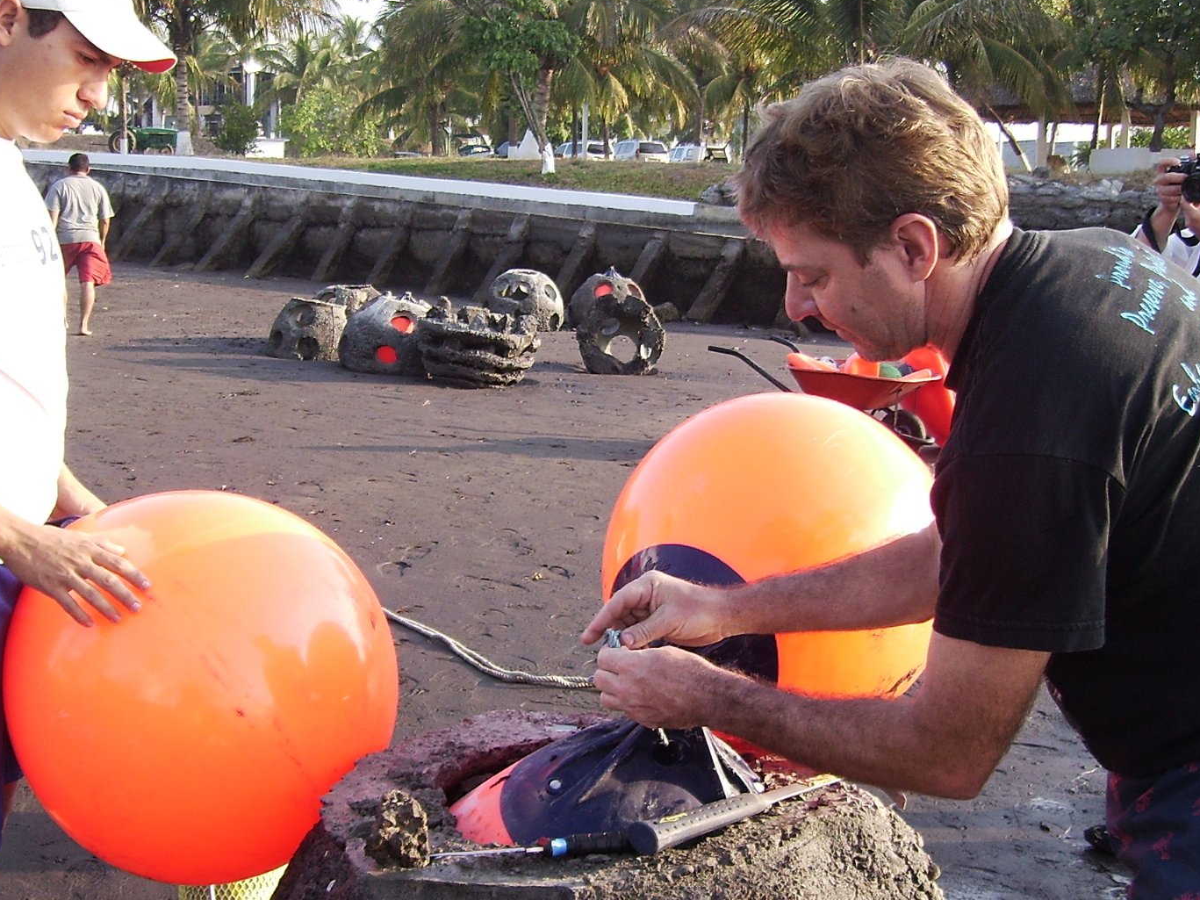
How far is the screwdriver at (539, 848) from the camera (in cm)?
216.2
